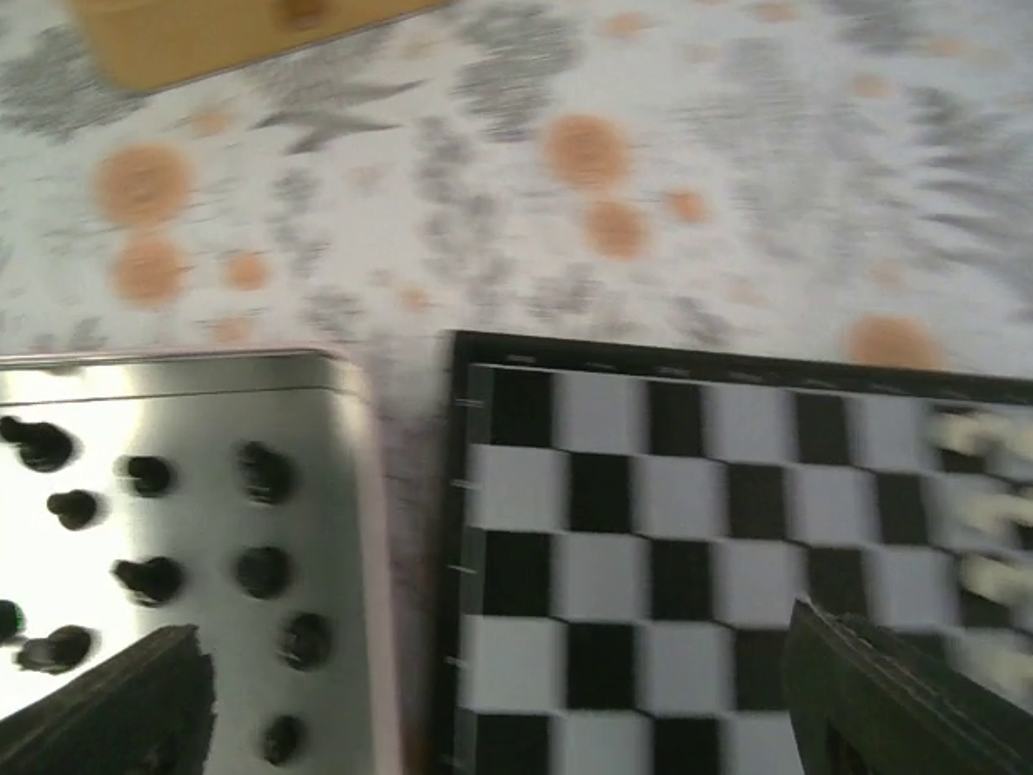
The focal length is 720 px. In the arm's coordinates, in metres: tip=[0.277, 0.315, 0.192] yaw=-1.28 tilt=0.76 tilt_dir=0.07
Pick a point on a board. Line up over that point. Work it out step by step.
Board: at (686, 488)
Spot straight below the gripper: (426, 641)
Error right in the image ≈ 0.099 m
Error up in the image ≈ 0.057 m
Image right, in the arm's axes = (cos(yaw), sin(yaw)) = (cos(-1.28), sin(-1.28)) = (0.287, -0.958)
Image up, in the arm's axes = (-sin(yaw), cos(yaw)) = (0.958, 0.287)
Move = error right × image right + error up × image up = 0.099 × (0.287, -0.958) + 0.057 × (0.958, 0.287) = (0.083, -0.078) m
Target = tip + move = (0.277, 0.315) + (0.083, -0.078) = (0.360, 0.237) m
Distance to move = √(0.083² + (-0.078)²) = 0.114 m
Lined up already (within 0.02 m)? 0.114 ≥ 0.02, so no
